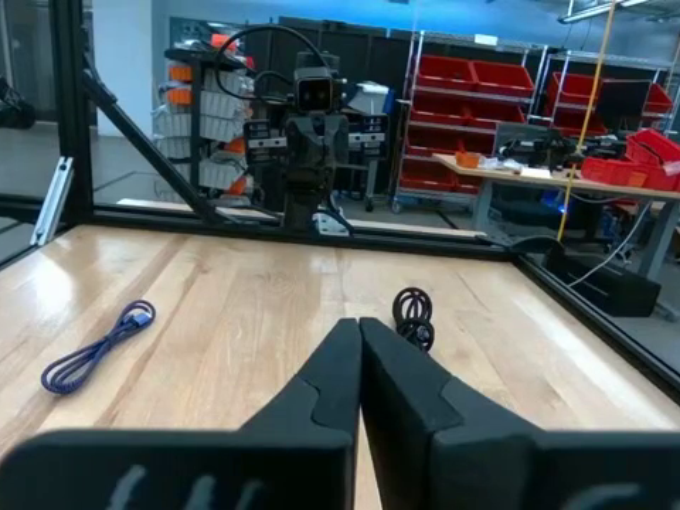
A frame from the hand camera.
Prompt: So how far away from us is the spot at pixel (677, 343) in this picture? Answer in meters.
Response: 2.48 m

Prompt: What's farther from the viewpoint: the spot at pixel (306, 357) or the spot at pixel (575, 247)?
Response: the spot at pixel (575, 247)

Prompt: Estimate depth: the spot at pixel (121, 173). Answer in meters.
Response: 4.54 m

Prompt: The spot at pixel (159, 21) to the spot at pixel (306, 357), how far? Answer in meters.
Response: 5.22 m

Prompt: How much distance separates the camera from the spot at pixel (567, 54)? Answer in meters.
Response: 4.20 m

Prompt: Distance of the spot at pixel (544, 228) from the lens? Answer in meters.
Response: 3.25 m

Prompt: Would you say the spot at pixel (159, 21) sits under 2 m away from the camera? (Y/N)
Response: N

